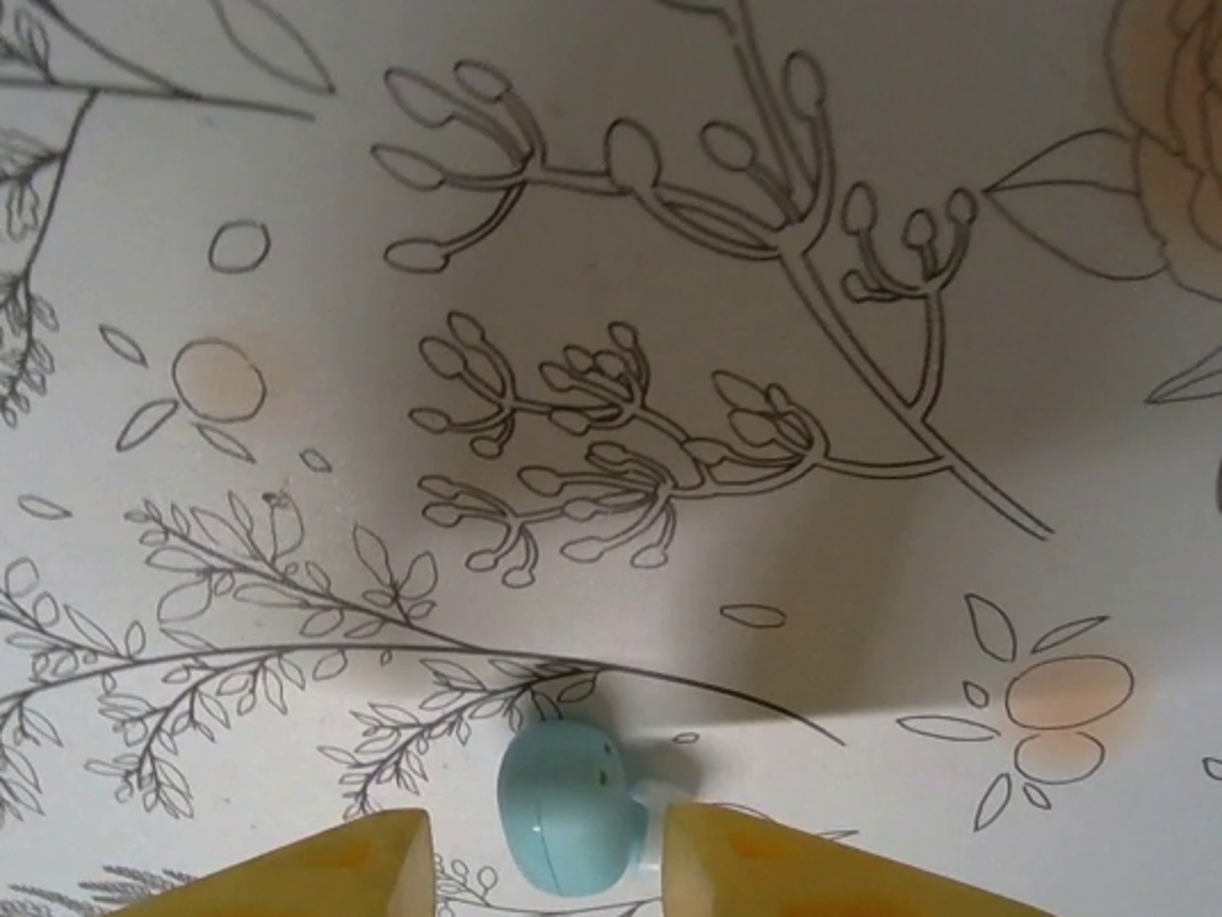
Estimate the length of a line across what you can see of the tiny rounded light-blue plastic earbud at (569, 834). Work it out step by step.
Actual span ≈ 1.9 cm
Edges: (544, 891), (612, 739)
Span in pixels = √((612 − 544)² + (891 − 739)²) = 167 px
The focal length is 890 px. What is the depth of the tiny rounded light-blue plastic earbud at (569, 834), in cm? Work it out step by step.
Distance = focal length × actual span ÷ span in pixels = 890 × 1.9 ÷ 167 = 10.1 cm
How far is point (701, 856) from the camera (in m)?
0.078
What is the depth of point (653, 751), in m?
0.106
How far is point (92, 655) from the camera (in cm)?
10.7
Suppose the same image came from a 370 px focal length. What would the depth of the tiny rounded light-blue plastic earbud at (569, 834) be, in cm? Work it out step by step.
Distance = focal length × actual span ÷ span in pixels = 370 × 1.9 ÷ 167 = 4.2 cm
